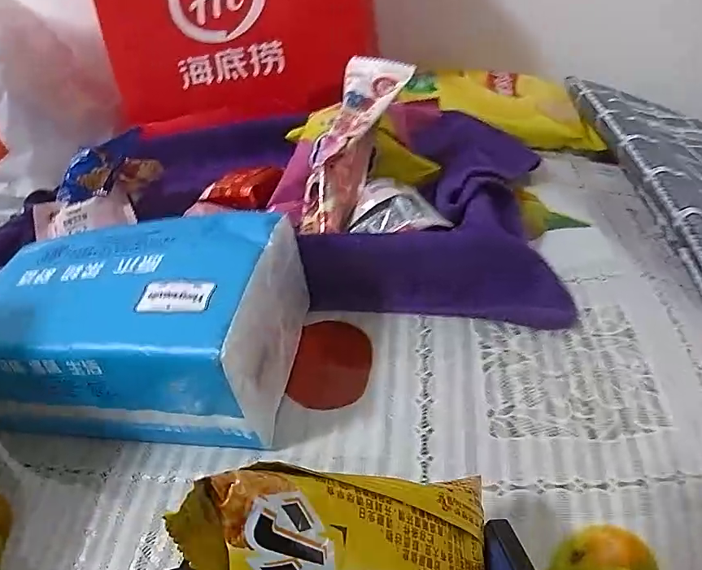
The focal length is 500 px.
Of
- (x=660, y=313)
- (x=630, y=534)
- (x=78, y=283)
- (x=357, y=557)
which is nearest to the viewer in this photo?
(x=357, y=557)

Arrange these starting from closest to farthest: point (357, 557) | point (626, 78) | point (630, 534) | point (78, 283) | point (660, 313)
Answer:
point (357, 557), point (630, 534), point (78, 283), point (660, 313), point (626, 78)

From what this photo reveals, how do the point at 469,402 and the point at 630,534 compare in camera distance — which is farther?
the point at 469,402

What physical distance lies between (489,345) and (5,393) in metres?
0.212

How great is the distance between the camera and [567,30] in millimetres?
444

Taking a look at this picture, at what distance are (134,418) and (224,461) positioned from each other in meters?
0.039

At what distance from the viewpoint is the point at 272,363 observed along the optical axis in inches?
7.31

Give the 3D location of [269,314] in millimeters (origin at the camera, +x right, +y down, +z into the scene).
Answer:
(-30, 10, 184)

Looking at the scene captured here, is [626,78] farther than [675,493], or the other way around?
[626,78]

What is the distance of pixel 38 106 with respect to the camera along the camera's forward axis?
15.34 inches

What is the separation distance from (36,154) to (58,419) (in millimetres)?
347

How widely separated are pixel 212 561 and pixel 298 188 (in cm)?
24.5

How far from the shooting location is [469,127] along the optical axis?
348 millimetres

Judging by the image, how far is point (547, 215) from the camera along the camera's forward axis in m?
0.295

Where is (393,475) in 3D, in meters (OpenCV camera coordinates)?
(0.015, 0.065, 0.164)

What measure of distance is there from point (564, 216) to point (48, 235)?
13.42 inches

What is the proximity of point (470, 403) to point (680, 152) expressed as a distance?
1.087 feet

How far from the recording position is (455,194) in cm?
25.4

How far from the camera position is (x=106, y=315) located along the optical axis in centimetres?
16.2

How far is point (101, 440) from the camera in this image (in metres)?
0.189

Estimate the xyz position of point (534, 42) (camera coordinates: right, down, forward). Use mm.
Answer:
(183, -263, 458)

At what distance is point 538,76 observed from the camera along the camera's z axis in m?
0.476

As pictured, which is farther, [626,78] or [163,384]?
[626,78]
